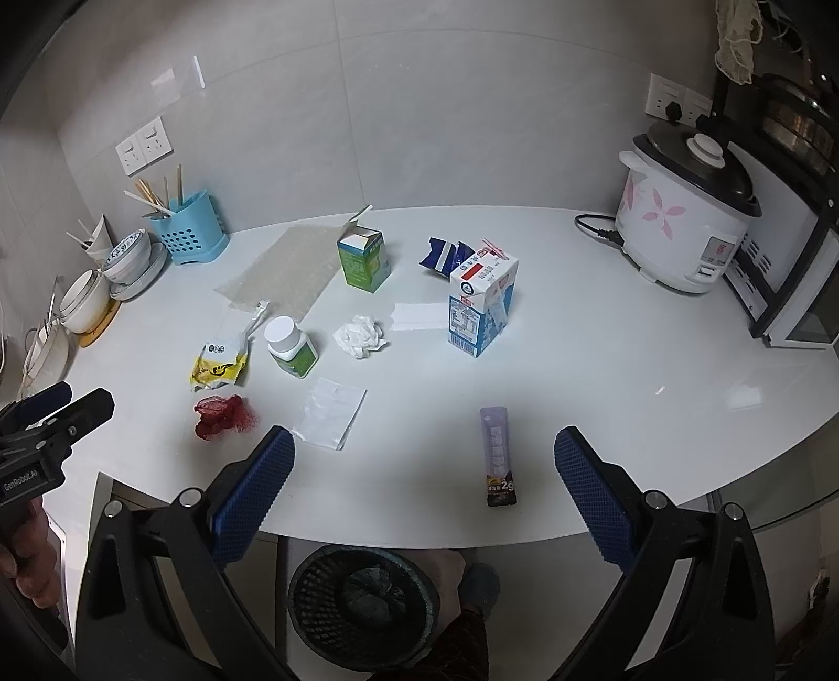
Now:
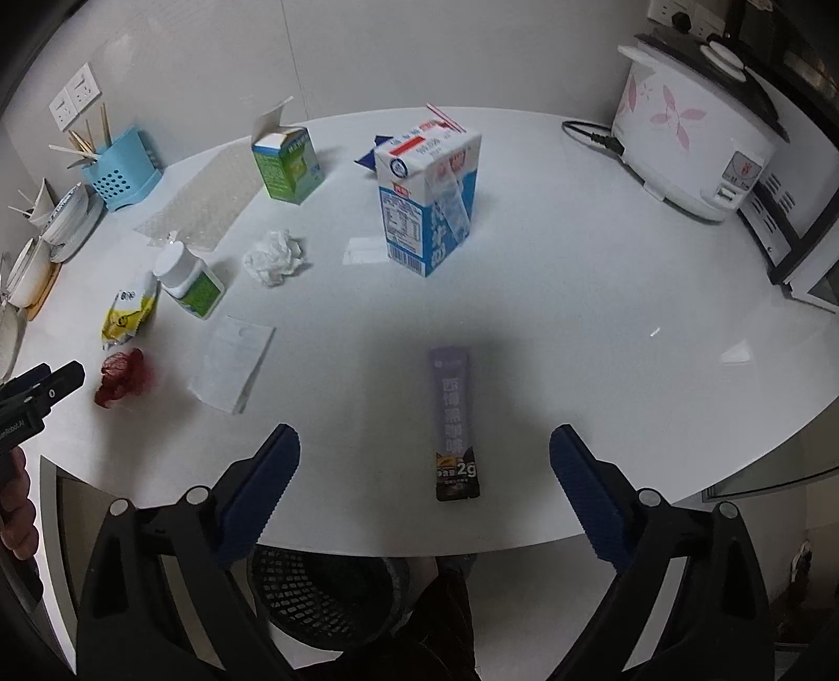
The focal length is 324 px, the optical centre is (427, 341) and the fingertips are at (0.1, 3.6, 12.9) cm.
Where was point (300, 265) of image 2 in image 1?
[383, 344]
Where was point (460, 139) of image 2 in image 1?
[505, 266]
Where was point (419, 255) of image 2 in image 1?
[473, 343]
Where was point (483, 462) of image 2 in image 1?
[519, 482]
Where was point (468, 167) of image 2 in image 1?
[509, 283]
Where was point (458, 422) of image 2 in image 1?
[501, 455]
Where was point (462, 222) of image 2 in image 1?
[502, 318]
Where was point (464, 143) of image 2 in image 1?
[508, 269]
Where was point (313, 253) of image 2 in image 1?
[389, 334]
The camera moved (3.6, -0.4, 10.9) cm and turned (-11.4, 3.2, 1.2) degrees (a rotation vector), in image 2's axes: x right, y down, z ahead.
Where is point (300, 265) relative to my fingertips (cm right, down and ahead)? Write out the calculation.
Same point in image 1: (383, 344)
Lens distortion: too large to triangulate
Estimated depth ≈ 27.0 cm
Right of the camera ≈ -11.5 cm
Down from the camera ≈ -6.8 cm
Offset = (right, down, depth) - fingertips = (-11.5, -6.8, 27.0) - (0.1, 3.6, 12.9) = (-11.6, -10.4, 14.1) cm
Would the fingertips close on that exact spot? no
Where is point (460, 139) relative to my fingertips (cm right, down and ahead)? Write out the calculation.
Same point in image 1: (505, 266)
Lens distortion: too large to triangulate
Estimated depth ≈ 17.7 cm
Right of the camera ≈ 2.1 cm
Down from the camera ≈ -12.9 cm
Offset = (right, down, depth) - fingertips = (2.1, -12.9, 17.7) - (0.1, 3.6, 12.9) = (2.0, -16.5, 4.8) cm
Would the fingertips close on that exact spot? no
